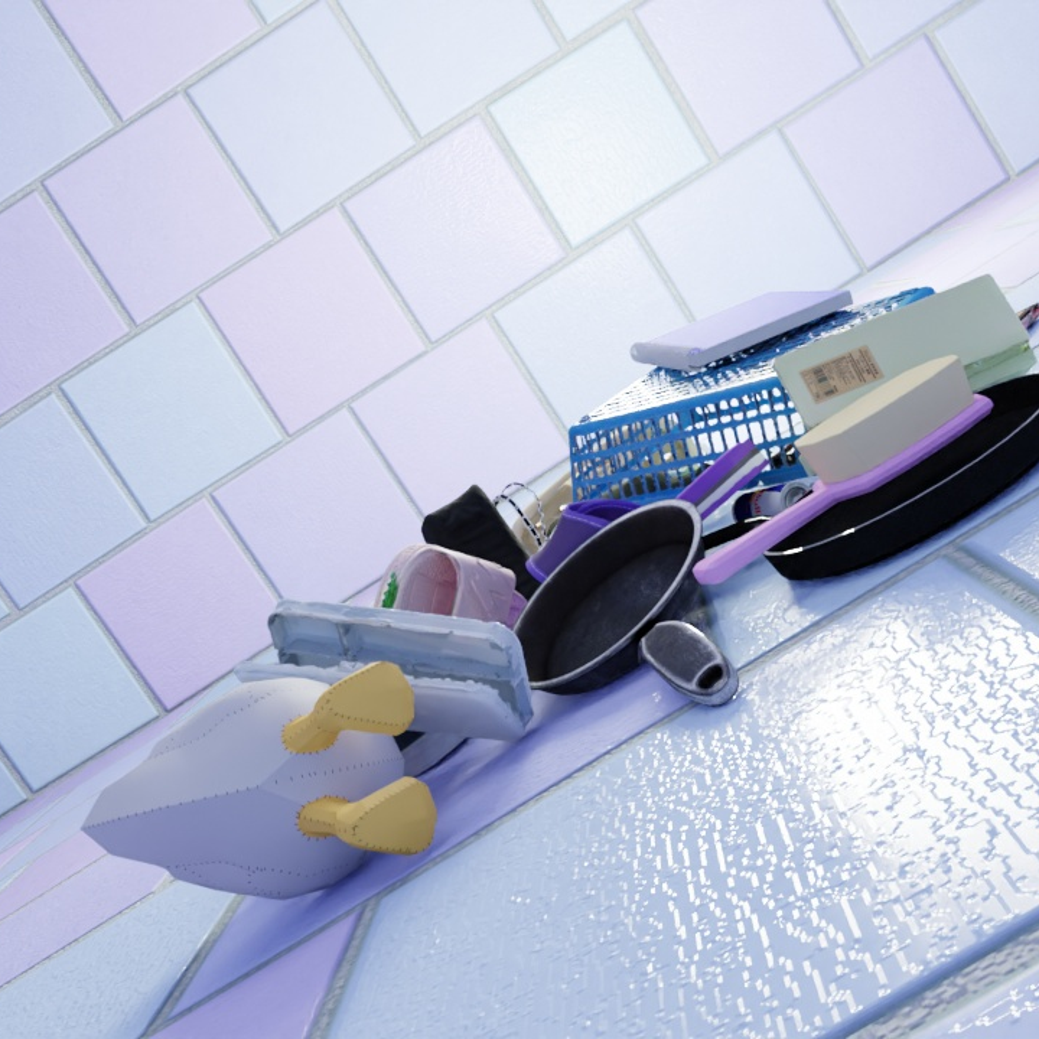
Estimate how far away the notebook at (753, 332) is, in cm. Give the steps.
Edges: (648, 364), (845, 290)
Physical size parallel to the image plane ≈ 21.0 cm
Size in pixels = √((845 − 648)² + (364 − 290)²) = 210 px
Focal length ≈ 1320 px
Distance from the camera = focal length × physical size ÷ size in pixels = 1320 × 21.0 ÷ 210 = 132.0 cm
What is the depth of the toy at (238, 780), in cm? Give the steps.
Edges: (83, 825), (405, 764)
Physical size parallel to the image plane ≈ 22.0 cm
Size in pixels = √((405 − 83)² + (825 − 764)²) = 328 px
Distance from the camera = focal length × physical size ÷ size in pixels = 1320 × 22.0 ÷ 328 = 88.5 cm
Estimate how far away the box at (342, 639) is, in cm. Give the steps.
Edges: (237, 667), (531, 705)
Physical size parallel to the image plane ≈ 21.4 cm
Size in pixels = √((531 − 237)² + (705 − 667)²) = 296 px
Distance from the camera = focal length × physical size ÷ size in pixels = 1320 × 21.4 ÷ 296 = 95.4 cm
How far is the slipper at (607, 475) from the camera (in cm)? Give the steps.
Edges: (499, 509), (693, 428)
Physical size parallel to the image plane ≈ 24.1 cm
Size in pixels = √((693 − 499)² + (509 − 428)²) = 210 px
Distance from the camera = focal length × physical size ÷ size in pixels = 1320 × 24.1 ÷ 210 = 151.5 cm
